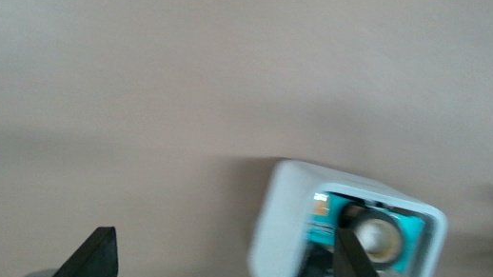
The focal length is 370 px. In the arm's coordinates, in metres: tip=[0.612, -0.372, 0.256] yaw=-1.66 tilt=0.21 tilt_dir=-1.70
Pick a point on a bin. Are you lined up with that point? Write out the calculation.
Bin: pixel (283, 233)
Going straight down, the gripper lands at: (192, 147)
Error right in the image ≈ 0.085 m
Error up in the image ≈ -0.081 m
Image right, in the arm's axes = (cos(yaw), sin(yaw)) = (cos(-1.66), sin(-1.66)) = (-0.089, -0.996)
Image up, in the arm's axes = (-sin(yaw), cos(yaw)) = (0.996, -0.089)
Move = error right × image right + error up × image up = 0.085 × (-0.089, -0.996) + (-0.081) × (0.996, -0.089) = (-0.088, -0.077) m
Target = tip + move = (0.612, -0.372) + (-0.088, -0.077) = (0.524, -0.449) m
Distance to move = √((-0.088)² + (-0.077)²) = 0.117 m
Lined up (within 0.02 m)? 0.117 ≥ 0.02, so no
